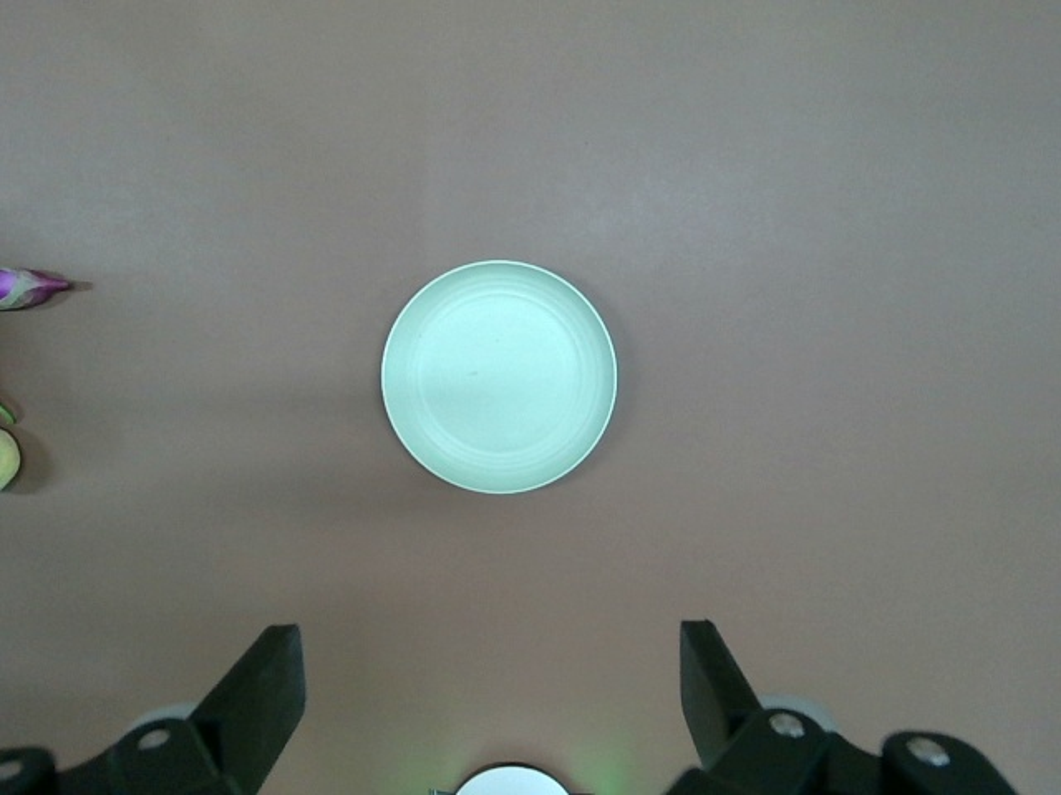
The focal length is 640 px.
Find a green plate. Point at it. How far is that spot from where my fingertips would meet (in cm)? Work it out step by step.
Where the fingertips would meet: pixel (492, 633), depth ≈ 16.4 cm
Green plate: pixel (499, 355), depth ≈ 62.6 cm
Forward = object depth − fingertip depth = 62.6 − 16.4 = 46.2 cm
Right of the fingertips ≈ -2.3 cm
Down from the fingertips ≈ -10.4 cm
Straight-line distance = √(forward² + right² + down²) = √(46.2² + (-2.3)² + (-10.4)²) = 47.4 cm
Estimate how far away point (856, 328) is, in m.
0.62
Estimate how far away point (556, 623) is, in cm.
67.8
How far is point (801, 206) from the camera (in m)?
0.60
